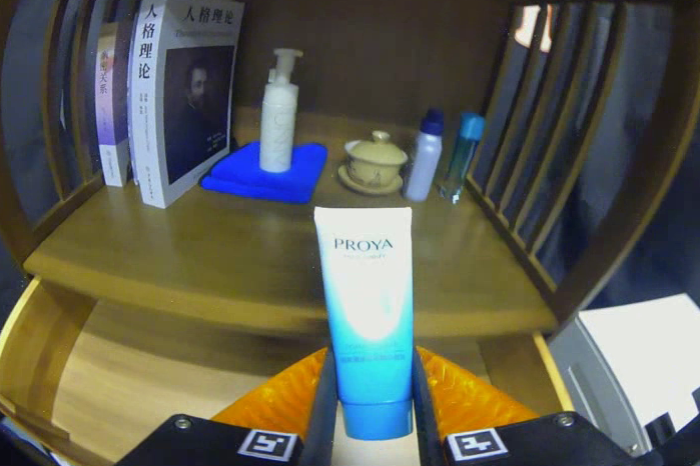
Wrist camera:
How far off is the open drawer seen at [124, 370] from whoever took this picture? Measure in cm. Looks like 22.8 cm.
how wide is the tube seen at [366, 310], more than 1.5 cm? yes
Find the distance between the countertop seen at [203, 262] and the camera. Measure in cm. Roughly 26.0 cm.
Give me the depth of the tube seen at [366, 310]. Measure in cm. Somewhere near 12.4 cm.
